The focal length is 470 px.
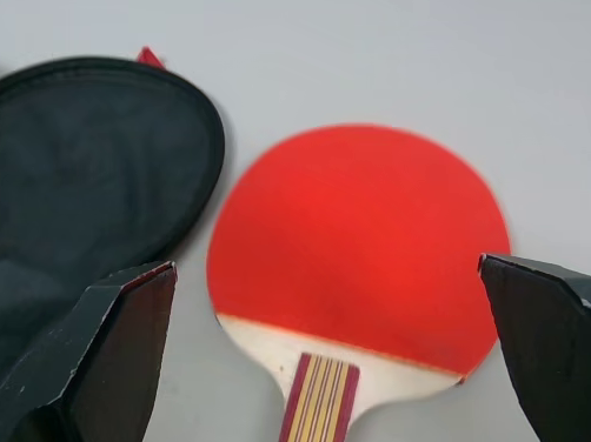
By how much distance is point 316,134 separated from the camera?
0.875ft

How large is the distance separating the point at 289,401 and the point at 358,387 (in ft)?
0.096

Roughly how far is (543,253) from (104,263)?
0.722 ft

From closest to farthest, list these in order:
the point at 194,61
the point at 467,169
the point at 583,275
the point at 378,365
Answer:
the point at 583,275
the point at 378,365
the point at 467,169
the point at 194,61

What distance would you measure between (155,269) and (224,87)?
237mm

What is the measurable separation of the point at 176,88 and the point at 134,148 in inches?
2.08

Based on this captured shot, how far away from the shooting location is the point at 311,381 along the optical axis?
184 mm

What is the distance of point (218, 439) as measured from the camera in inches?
7.36

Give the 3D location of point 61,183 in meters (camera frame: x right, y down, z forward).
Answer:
(-0.131, -0.021, 0.254)

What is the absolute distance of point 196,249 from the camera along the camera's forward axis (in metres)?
0.239

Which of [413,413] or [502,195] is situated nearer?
[413,413]

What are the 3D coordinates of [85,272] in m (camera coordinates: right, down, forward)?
(-0.101, 0.025, 0.219)

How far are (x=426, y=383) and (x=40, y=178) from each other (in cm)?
22.7

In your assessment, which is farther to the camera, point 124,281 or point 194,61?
point 194,61

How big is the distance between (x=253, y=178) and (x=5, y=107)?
0.177 m

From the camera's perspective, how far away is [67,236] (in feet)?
0.761

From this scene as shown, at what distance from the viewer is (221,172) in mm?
266

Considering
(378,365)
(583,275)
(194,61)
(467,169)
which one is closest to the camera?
(583,275)

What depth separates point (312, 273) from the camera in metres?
0.219

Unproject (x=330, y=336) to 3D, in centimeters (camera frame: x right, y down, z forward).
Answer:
(1.5, 5.0, 20.1)

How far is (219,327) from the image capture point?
0.711ft

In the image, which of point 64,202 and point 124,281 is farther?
point 64,202

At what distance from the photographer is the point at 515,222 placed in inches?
9.92
